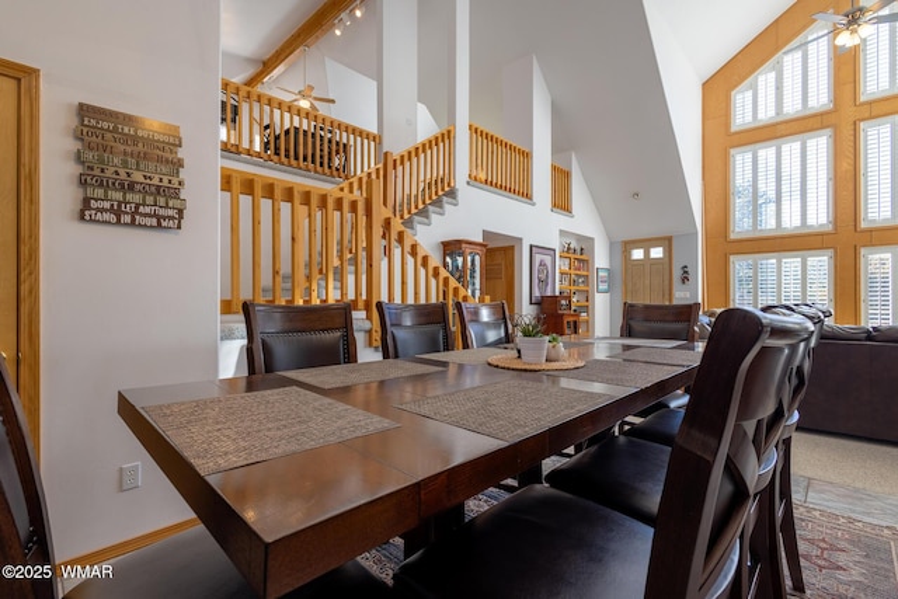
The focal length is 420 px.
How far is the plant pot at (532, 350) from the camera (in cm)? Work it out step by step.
Edge pixels: (517, 345), (548, 345)
Actual span ≈ 11.4 cm
Span in the image = 548 − 517 = 31 px
Distance = focal length × actual span / span in the image = 420 × 11.4 / 31 = 154.5 cm
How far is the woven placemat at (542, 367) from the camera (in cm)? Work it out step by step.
Edge pixels: (487, 361), (583, 366)
Actual span ≈ 34.5 cm
Span in the image = √((583 − 487)² + (366 − 361)²) = 96 px
Distance = focal length × actual span / span in the image = 420 × 34.5 / 96 = 150.9 cm
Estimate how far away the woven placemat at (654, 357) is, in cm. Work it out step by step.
Edge pixels: (616, 354), (700, 360)
Actual span ≈ 35.6 cm
Span in the image = √((700 − 616)² + (360 − 354)²) = 84 px
Distance = focal length × actual span / span in the image = 420 × 35.6 / 84 = 178.0 cm
